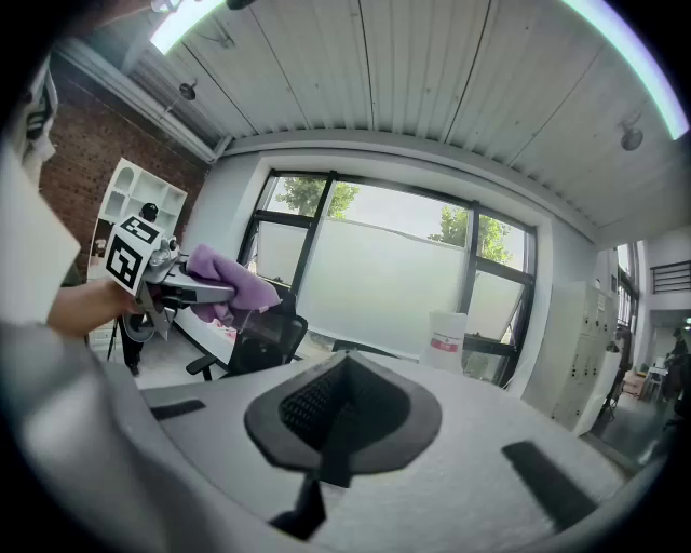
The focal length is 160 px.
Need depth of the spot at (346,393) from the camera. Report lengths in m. 0.095
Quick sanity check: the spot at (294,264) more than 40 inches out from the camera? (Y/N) Y.
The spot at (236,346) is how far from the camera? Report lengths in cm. 98.9
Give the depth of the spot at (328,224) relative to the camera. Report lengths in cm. 182.4
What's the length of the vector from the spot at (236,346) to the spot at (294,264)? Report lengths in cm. 111.6
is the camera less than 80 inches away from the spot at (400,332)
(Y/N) Y.
